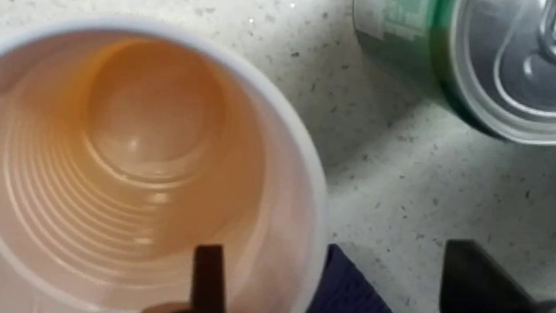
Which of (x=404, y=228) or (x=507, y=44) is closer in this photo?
(x=507, y=44)

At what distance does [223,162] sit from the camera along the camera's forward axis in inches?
9.37

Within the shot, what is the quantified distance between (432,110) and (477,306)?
0.12 metres

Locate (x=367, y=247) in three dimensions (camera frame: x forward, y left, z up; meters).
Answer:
(0.269, -0.037, -0.038)

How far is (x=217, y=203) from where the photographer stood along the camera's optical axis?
0.746 feet

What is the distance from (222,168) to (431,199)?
88 millimetres

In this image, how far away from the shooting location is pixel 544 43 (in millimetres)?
149

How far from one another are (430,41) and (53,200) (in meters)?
0.12

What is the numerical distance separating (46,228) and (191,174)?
7.0 centimetres

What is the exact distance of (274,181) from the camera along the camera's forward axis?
0.17m

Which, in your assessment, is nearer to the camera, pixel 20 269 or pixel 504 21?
pixel 504 21

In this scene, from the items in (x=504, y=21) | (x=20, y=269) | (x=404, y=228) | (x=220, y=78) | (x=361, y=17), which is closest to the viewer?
(x=504, y=21)

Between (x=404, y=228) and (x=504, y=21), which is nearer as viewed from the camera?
(x=504, y=21)

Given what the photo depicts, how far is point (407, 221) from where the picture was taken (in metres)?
0.27

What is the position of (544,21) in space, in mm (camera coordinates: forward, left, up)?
(148, -56, 28)

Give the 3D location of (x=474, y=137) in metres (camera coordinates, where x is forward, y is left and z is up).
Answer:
(0.261, -0.075, 0.007)

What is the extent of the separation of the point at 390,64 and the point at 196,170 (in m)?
0.09

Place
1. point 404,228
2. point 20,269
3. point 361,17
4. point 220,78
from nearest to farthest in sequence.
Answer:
point 20,269
point 361,17
point 220,78
point 404,228

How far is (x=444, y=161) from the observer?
26.3 cm

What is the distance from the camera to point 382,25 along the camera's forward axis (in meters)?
0.19

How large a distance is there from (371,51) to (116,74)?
92 mm

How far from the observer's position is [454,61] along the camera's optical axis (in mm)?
148

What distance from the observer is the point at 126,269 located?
20.4cm
